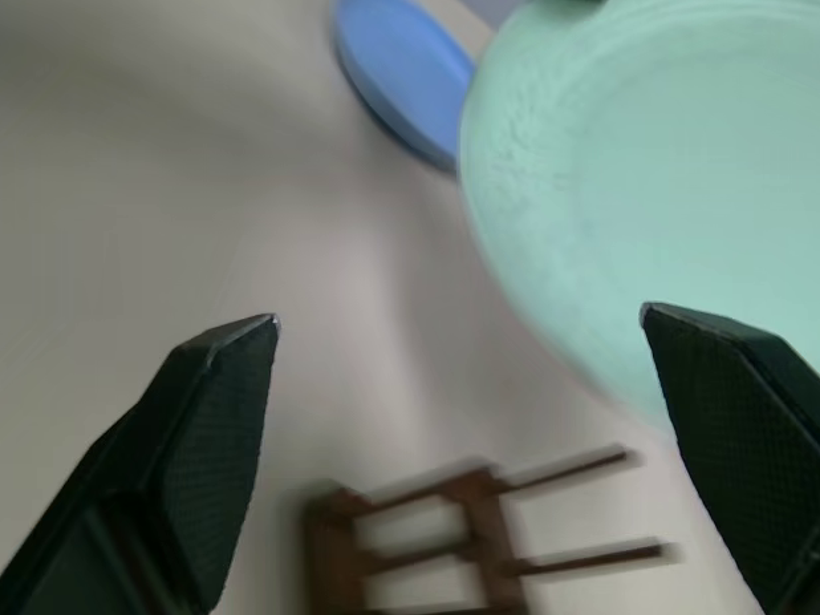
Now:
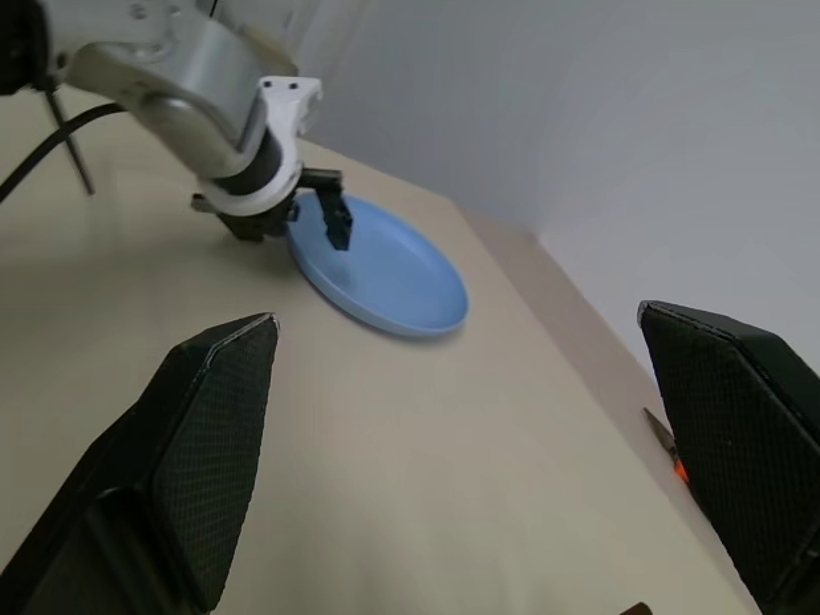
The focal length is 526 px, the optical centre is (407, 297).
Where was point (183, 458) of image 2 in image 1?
on the gripper
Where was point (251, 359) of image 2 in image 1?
on the gripper
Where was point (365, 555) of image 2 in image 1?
[345, 349]
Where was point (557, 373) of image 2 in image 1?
hidden
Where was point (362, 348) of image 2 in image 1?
[381, 160]
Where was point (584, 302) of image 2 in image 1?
hidden
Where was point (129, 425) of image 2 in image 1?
on the gripper
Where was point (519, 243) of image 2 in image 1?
hidden
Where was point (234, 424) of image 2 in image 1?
on the gripper
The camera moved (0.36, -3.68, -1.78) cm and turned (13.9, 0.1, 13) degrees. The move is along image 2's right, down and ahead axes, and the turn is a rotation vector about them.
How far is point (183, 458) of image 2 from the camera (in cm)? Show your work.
Same point in image 1: it moves with the camera, so can't triangulate
Estimated depth ≈ 6.3 cm
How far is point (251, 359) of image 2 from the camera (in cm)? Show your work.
Same point in image 1: it moves with the camera, so can't triangulate
Estimated depth ≈ 8.6 cm
